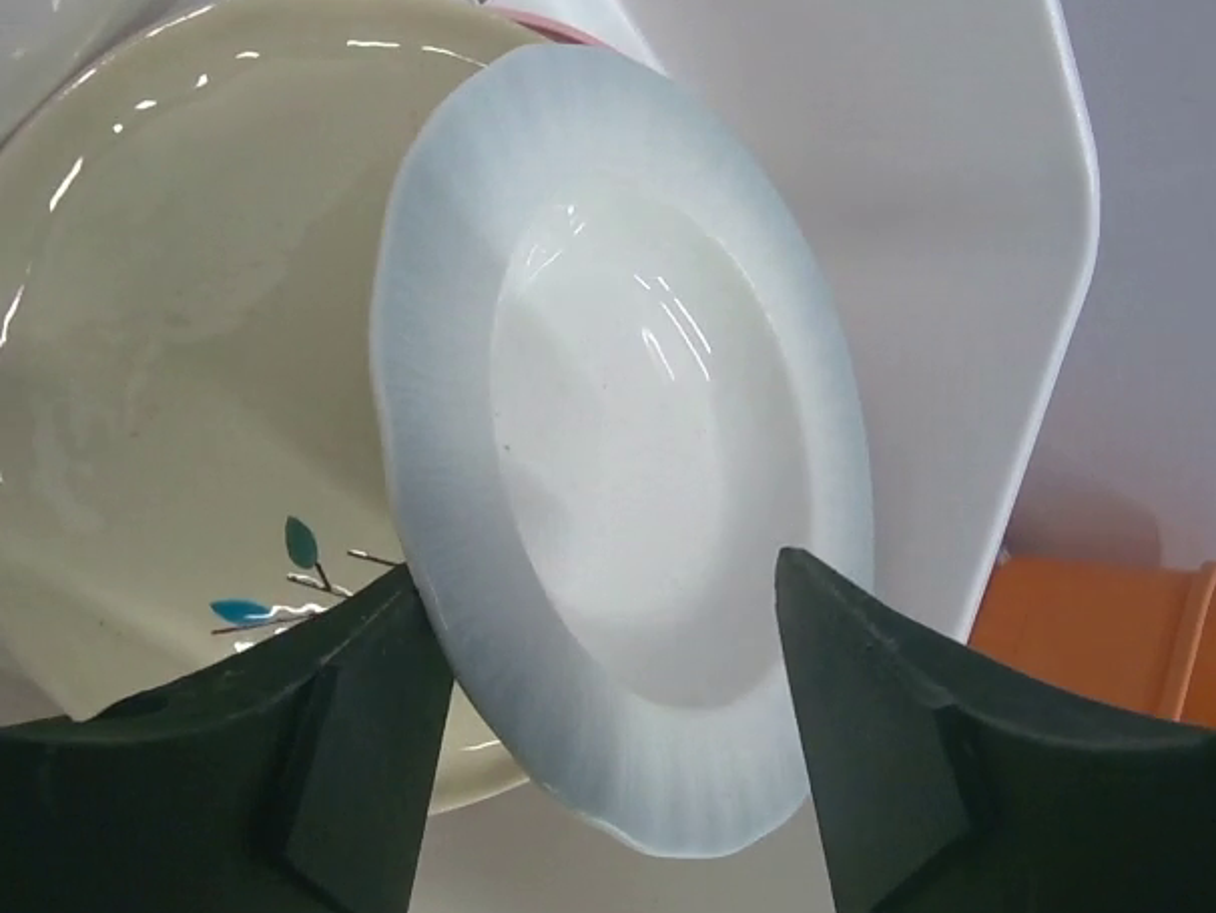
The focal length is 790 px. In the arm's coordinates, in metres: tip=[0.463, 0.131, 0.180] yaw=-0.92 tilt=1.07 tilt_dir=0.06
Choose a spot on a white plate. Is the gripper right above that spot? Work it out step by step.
White plate: pixel (617, 390)
Where the gripper would land: (538, 548)
Offset right in the image ≈ 0.025 m
Offset up in the image ≈ 0.033 m
Image right, in the arm's axes = (cos(yaw), sin(yaw)) = (cos(-0.92), sin(-0.92)) = (0.606, -0.796)
Image up, in the arm's axes = (-sin(yaw), cos(yaw)) = (0.796, 0.606)
Move = offset right * image right + offset up * image up = 0.025 * (0.606, -0.796) + 0.033 * (0.796, 0.606) = (0.041, 0.000) m
Goal = tip + move = (0.463, 0.131) + (0.041, 0.000) = (0.504, 0.131) m
Length of the move = sqrt(0.041^2 + 0.000^2) = 0.041 m
Lined up (within 0.02 m)? 0.041 >= 0.02, so no
